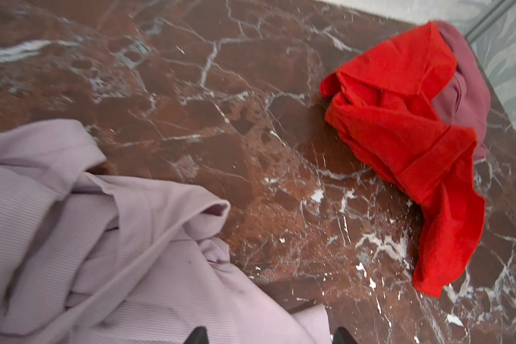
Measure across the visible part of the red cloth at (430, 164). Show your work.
Real size ≈ 27.5 cm
Opposite edges: (370, 50), (475, 247)
Size in pixels = √((475 - 370)² + (247 - 50)²) = 223 px
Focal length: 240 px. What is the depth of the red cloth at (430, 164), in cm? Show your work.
Depth = focal length × real size / size in pixels = 240 × 27.5 / 223 = 29.6 cm
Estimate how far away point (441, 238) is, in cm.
29.6
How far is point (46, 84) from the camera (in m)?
0.252
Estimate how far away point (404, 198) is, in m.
0.364
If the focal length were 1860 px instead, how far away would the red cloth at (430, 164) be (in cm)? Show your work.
Depth = focal length × real size / size in pixels = 1860 × 27.5 / 223 = 229.4 cm
